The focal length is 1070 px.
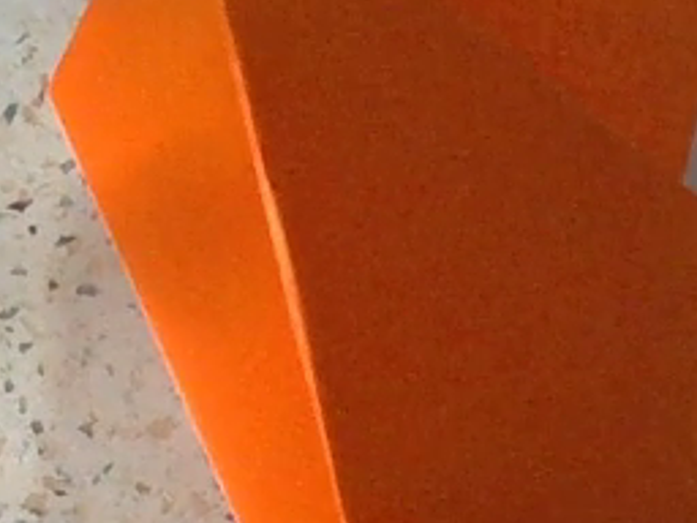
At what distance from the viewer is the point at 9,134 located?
0.16 metres

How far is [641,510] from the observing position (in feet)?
0.42

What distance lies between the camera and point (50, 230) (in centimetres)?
15.6

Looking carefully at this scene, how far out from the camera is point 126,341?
5.93 inches

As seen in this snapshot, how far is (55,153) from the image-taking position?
160 millimetres

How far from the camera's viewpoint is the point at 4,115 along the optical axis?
0.531 feet

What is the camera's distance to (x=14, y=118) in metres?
0.16

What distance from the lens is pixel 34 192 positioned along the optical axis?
158 millimetres

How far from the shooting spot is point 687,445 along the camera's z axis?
130 millimetres
